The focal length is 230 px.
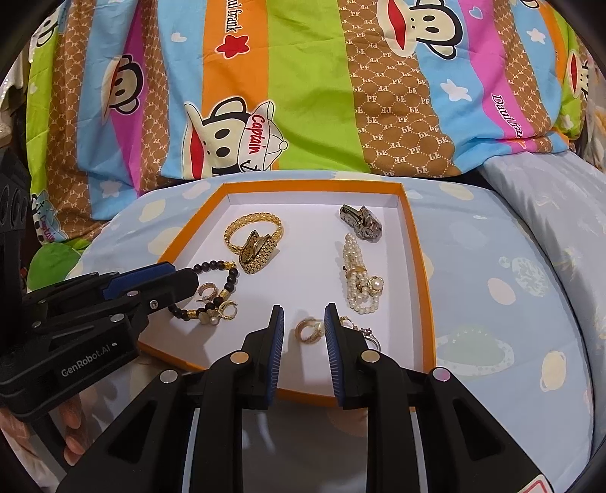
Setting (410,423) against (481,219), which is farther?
(481,219)

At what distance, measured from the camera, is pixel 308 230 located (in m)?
0.227

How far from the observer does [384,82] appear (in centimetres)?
30.5

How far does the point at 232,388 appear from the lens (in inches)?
2.41

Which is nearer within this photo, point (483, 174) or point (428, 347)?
point (428, 347)

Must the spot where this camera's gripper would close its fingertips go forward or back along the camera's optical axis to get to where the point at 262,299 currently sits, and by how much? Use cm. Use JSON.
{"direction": "forward", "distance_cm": 4.6}

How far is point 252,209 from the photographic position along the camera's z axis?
0.263 metres

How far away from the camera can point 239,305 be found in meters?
0.173

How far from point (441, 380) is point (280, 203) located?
0.780 feet

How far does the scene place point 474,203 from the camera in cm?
23.5

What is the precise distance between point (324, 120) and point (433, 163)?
18.9 cm

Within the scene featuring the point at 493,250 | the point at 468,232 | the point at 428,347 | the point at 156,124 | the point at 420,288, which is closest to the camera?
the point at 428,347

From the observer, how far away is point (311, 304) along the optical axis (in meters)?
0.167

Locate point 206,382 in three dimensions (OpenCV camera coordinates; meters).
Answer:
(-0.031, 0.041, 0.063)

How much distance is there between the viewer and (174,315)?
0.550ft

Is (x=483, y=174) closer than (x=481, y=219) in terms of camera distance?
No

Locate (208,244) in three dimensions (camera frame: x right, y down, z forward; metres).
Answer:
(-0.099, -0.011, 0.229)

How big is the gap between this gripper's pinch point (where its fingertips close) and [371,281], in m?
0.059

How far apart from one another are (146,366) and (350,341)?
155 mm

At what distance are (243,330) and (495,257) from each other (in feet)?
0.761

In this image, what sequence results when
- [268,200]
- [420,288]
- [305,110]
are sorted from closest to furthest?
[420,288] → [268,200] → [305,110]

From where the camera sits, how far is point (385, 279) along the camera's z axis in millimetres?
174

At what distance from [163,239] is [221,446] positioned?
0.266 m

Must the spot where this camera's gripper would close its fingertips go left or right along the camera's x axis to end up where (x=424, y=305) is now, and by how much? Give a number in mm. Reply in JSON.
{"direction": "right", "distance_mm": 72}

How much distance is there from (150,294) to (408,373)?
13.0cm

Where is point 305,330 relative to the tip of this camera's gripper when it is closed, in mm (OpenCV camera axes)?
(-1, 14, 23)

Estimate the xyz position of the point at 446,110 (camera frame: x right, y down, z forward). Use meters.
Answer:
(0.246, -0.251, 0.294)
